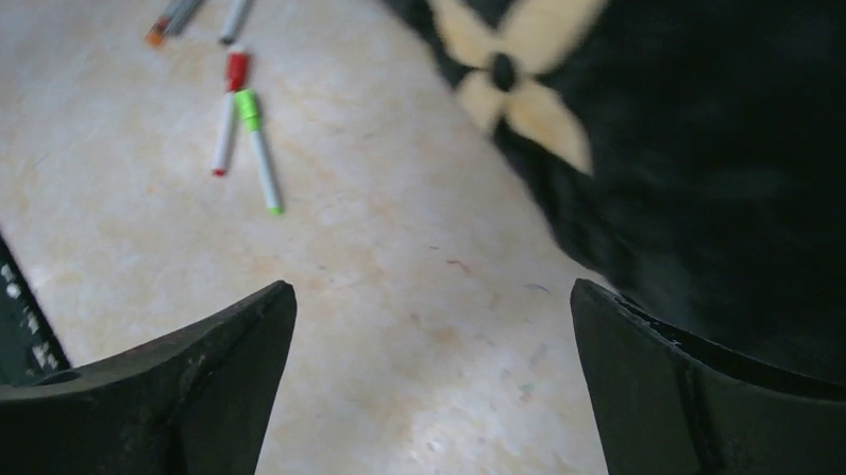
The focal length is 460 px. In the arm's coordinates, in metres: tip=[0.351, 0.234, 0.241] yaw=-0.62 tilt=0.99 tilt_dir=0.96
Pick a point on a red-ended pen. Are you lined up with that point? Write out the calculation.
Red-ended pen: pixel (238, 58)
Going straight down, the gripper lands at: (441, 285)
Offset right in the image ≈ -0.172 m
Offset up in the image ≈ 0.187 m
Image right, in the arm's axes = (cos(yaw), sin(yaw)) = (cos(-0.62), sin(-0.62)) = (0.814, -0.581)
Image up, in the arm's axes = (-sin(yaw), cos(yaw)) = (0.581, 0.814)
Move = offset right · image right + offset up · image up = -0.172 · (0.814, -0.581) + 0.187 · (0.581, 0.814) = (-0.031, 0.252) m
Goal = tip + move = (0.351, 0.234) + (-0.031, 0.252) = (0.320, 0.486) m
Distance to move = √((-0.031)² + 0.252²) = 0.254 m
Lined up (within 0.02 m)? 0.254 ≥ 0.02, so no
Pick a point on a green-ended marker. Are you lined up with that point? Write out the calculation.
Green-ended marker: pixel (248, 106)
Going straight down, the gripper lands at: (441, 285)
Offset right in the image ≈ -0.164 m
Offset up in the image ≈ 0.148 m
Image right, in the arm's axes = (cos(yaw), sin(yaw)) = (cos(-0.62), sin(-0.62)) = (0.814, -0.581)
Image up, in the arm's axes = (-sin(yaw), cos(yaw)) = (0.581, 0.814)
Move = offset right · image right + offset up · image up = -0.164 · (0.814, -0.581) + 0.148 · (0.581, 0.814) = (-0.048, 0.216) m
Goal = tip + move = (0.351, 0.234) + (-0.048, 0.216) = (0.303, 0.450) m
Distance to move = √((-0.048)² + 0.216²) = 0.221 m
Lined up (within 0.02 m)? 0.221 ≥ 0.02, so no
